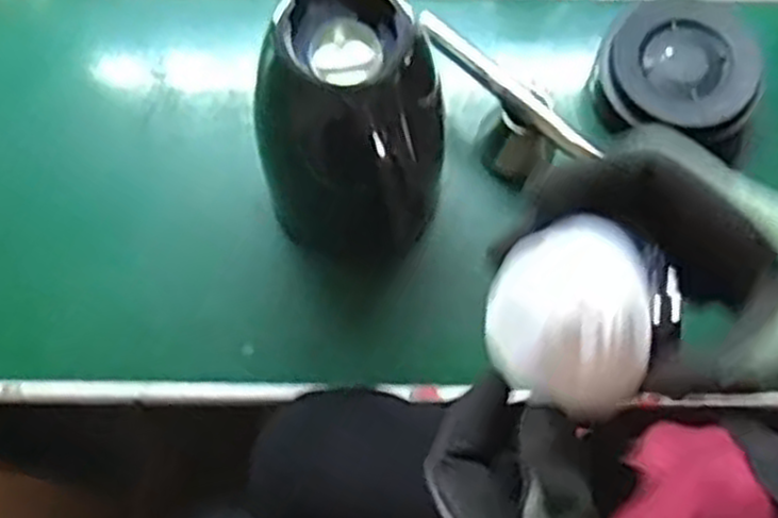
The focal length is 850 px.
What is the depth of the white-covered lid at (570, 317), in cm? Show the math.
Edge pixels: (581, 215), (583, 419)
Physical size: about 7.7 cm
Size in the image = sqrt((583 - 581)^2 + (419 - 215)^2) = 204 px
Depth = focal length * physical size / size in the image = 850 * 7.7 / 204 = 32.1 cm
